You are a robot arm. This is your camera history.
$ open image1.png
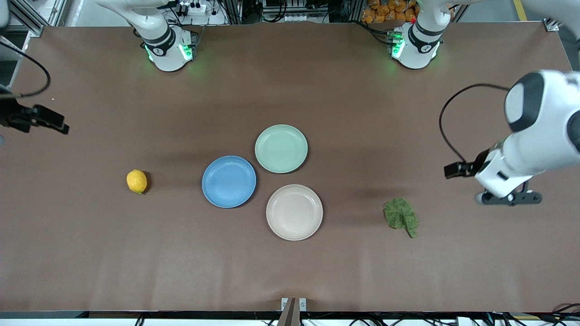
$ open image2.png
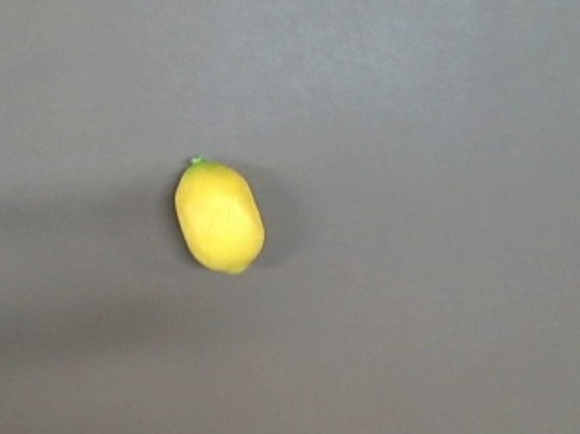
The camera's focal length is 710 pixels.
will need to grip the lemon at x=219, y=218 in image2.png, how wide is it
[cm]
Approx. 6.3 centimeters

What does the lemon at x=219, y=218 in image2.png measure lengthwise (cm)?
Approx. 9.3 centimeters

